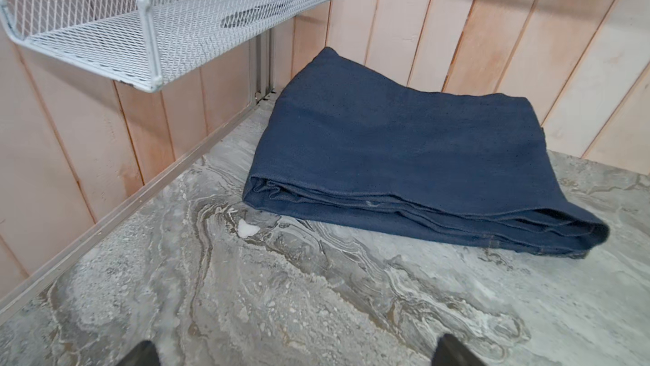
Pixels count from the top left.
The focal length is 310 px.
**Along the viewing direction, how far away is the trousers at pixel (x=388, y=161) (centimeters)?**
Around 34.2 centimeters

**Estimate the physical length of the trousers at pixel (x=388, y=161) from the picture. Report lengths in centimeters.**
Around 29.9 centimeters

